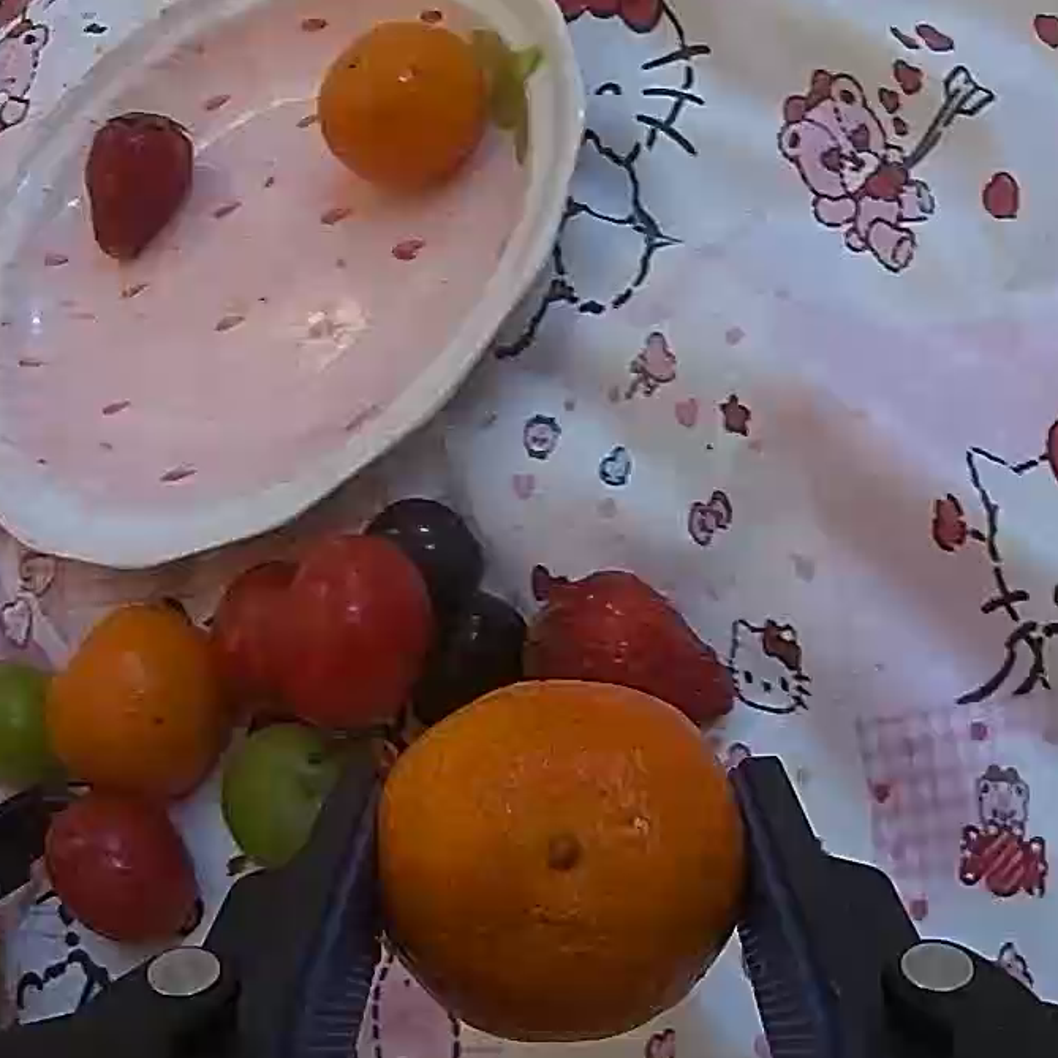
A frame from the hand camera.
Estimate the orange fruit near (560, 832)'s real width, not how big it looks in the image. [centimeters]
3.8 cm
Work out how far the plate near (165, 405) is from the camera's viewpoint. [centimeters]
24.6 cm
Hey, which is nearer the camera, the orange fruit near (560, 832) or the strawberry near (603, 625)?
the orange fruit
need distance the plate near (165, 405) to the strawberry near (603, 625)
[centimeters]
14.7 cm
